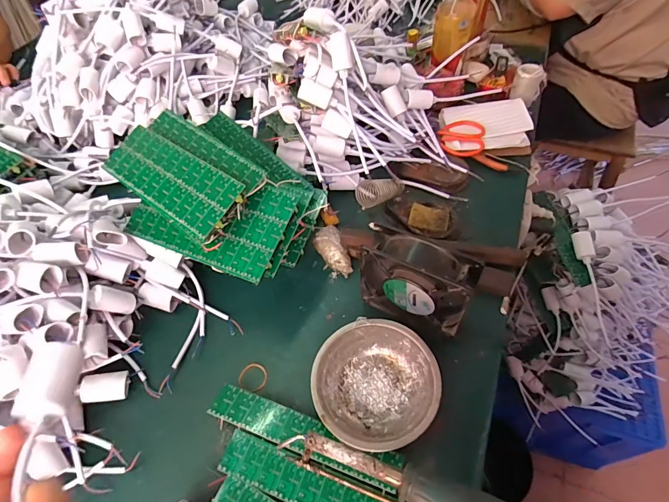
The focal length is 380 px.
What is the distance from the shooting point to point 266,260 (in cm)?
41.6

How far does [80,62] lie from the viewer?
0.62 meters

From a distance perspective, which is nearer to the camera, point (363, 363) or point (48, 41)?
point (363, 363)

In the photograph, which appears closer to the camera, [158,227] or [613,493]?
[158,227]

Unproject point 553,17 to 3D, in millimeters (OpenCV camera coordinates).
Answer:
(448, -477, 783)

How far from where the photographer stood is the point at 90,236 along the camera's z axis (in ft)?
1.41

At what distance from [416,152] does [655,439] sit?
0.76m

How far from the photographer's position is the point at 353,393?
421 millimetres

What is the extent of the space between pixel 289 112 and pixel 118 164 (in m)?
0.25

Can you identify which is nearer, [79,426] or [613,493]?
[79,426]

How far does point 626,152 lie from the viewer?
0.99 metres

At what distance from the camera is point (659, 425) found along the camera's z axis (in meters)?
0.79

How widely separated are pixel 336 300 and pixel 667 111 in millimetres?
1034

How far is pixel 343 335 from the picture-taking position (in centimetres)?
42.9

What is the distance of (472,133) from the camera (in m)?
0.64

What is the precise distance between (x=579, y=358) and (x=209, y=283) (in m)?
0.73

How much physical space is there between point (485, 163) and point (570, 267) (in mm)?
233

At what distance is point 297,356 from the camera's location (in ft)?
1.50

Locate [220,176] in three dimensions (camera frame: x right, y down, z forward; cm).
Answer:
(-12.8, -8.3, 42.7)

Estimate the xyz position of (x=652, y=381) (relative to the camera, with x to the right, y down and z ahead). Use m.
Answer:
(0.681, 0.280, 0.820)

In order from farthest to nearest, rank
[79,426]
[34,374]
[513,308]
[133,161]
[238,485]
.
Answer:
[513,308] → [133,161] → [79,426] → [238,485] → [34,374]

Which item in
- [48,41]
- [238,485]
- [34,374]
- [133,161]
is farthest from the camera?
[48,41]

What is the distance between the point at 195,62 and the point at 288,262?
0.52 meters
